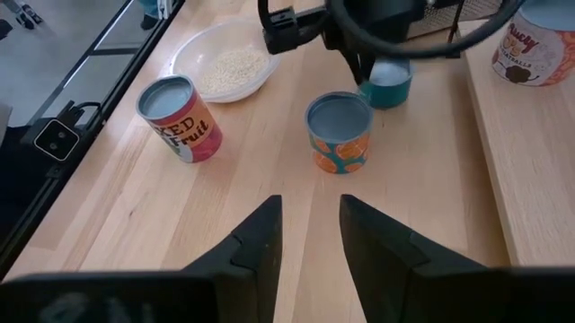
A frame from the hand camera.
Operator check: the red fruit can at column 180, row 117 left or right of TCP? Left
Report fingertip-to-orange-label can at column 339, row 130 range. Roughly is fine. 18 centimeters
